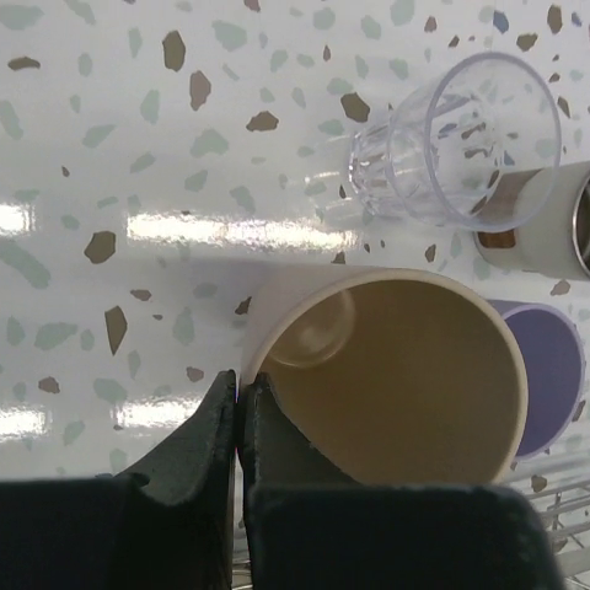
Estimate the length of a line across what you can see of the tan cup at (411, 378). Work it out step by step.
True size ≈ 8.2 cm
Opposite edges: (243, 367), (526, 386)
Size in the image = √((526 - 243)² + (386 - 367)²) = 284 px
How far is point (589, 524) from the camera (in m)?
0.407
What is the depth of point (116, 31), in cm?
24.5
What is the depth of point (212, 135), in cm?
26.8
